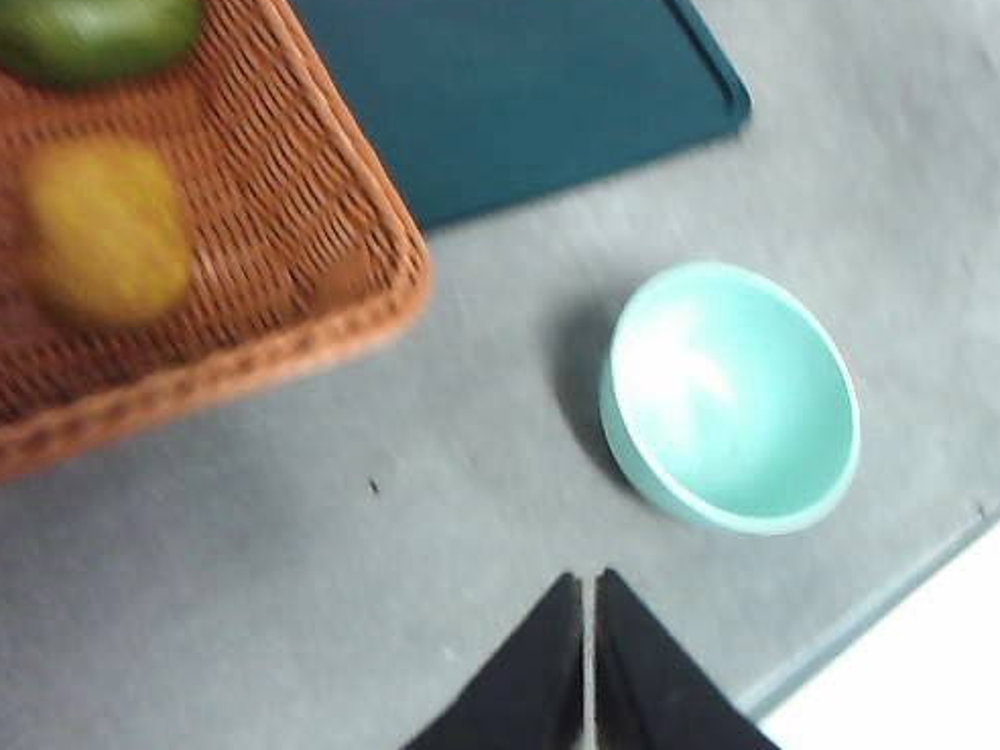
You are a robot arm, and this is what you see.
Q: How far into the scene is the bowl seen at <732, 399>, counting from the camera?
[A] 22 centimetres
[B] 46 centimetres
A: [B]
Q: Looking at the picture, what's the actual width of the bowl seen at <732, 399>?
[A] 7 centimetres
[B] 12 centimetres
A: [B]
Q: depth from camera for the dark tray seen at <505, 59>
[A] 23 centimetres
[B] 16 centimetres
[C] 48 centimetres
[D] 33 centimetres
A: [C]
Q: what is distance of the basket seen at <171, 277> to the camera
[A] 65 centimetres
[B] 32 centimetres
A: [B]
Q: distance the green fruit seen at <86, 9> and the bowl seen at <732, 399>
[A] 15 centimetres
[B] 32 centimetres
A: [B]
